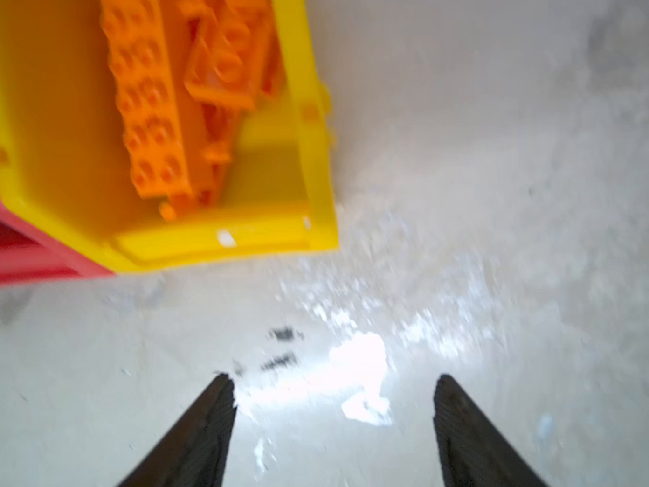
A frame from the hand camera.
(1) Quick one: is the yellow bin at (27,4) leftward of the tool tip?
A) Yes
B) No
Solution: A
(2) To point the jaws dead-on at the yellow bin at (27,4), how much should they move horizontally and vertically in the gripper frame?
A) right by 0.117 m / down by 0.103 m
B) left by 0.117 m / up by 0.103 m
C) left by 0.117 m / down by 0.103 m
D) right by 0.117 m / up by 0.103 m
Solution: B
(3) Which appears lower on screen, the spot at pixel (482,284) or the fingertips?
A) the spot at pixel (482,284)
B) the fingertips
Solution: B
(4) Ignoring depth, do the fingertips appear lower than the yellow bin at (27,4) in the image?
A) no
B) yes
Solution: B
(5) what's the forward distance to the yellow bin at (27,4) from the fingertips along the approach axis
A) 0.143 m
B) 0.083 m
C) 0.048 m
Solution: B
